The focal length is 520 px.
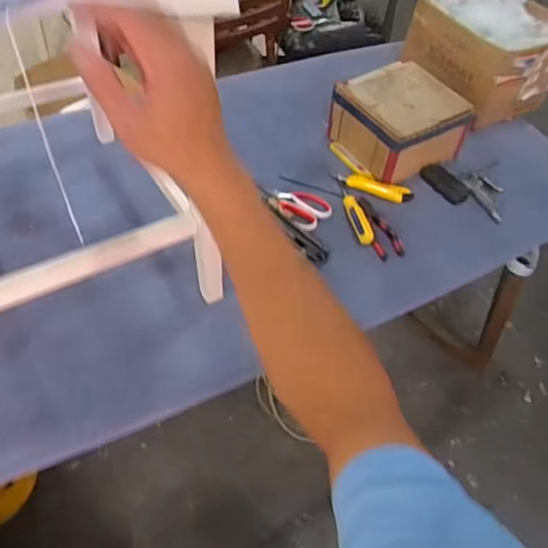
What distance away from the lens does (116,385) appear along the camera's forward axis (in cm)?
80.5

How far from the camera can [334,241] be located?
1025mm

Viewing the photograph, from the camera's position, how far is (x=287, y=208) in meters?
1.041

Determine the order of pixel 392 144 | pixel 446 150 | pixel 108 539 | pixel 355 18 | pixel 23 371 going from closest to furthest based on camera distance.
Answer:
pixel 23 371 < pixel 392 144 < pixel 446 150 < pixel 108 539 < pixel 355 18

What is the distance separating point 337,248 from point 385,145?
0.246 meters

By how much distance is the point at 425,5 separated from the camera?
50.06 inches

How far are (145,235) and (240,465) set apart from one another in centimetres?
91.2

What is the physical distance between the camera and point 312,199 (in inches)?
42.07

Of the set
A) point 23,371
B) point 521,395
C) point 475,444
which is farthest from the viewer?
point 521,395

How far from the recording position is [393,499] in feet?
0.918

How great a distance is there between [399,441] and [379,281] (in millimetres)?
612

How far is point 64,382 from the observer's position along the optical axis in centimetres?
79.5

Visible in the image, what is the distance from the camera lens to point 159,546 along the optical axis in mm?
1298

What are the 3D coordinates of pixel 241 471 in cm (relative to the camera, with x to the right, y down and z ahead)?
(-8.9, 53.7, 140.9)

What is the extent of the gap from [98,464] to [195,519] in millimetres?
303

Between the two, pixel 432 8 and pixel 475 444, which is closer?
pixel 432 8

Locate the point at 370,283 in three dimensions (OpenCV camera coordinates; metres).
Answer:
(0.185, 0.018, 0.988)

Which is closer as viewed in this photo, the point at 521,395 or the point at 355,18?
the point at 521,395

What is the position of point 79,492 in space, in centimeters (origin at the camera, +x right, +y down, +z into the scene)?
(-51.3, 57.6, 136.3)

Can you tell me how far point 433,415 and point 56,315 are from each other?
116.5 centimetres

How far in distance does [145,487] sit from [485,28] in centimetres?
144.1

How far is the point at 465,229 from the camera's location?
3.517ft
